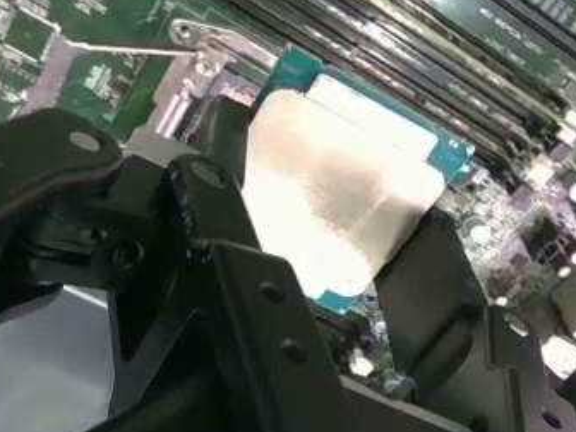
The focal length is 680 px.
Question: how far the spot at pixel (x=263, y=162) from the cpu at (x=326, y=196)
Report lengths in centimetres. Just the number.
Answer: 1.5

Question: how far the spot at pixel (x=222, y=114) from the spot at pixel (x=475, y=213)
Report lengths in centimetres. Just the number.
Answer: 16.8

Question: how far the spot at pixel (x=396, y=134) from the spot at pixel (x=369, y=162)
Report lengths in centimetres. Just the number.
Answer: 0.8

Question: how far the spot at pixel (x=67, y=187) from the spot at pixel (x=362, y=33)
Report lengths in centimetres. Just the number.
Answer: 16.3

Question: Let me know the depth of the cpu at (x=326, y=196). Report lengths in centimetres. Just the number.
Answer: 14.3

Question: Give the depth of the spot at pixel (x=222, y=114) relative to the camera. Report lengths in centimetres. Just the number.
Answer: 13.7

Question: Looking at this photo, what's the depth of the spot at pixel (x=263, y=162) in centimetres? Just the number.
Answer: 13.9

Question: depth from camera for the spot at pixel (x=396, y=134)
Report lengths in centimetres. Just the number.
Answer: 13.7

